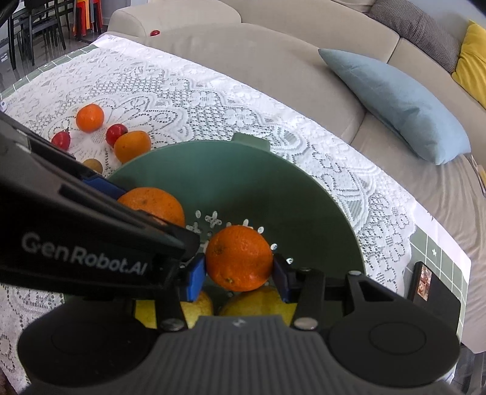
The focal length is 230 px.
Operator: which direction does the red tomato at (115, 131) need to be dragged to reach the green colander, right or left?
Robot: Right
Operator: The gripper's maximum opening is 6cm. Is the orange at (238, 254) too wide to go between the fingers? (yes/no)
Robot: No
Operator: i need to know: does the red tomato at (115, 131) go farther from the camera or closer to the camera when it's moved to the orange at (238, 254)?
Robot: Closer
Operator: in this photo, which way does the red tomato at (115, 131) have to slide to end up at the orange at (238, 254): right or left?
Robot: Right
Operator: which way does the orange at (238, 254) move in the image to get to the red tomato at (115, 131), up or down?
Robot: Up
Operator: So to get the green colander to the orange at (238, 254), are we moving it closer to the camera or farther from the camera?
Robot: Closer
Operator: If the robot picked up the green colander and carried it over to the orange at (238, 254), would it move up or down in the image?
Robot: Down
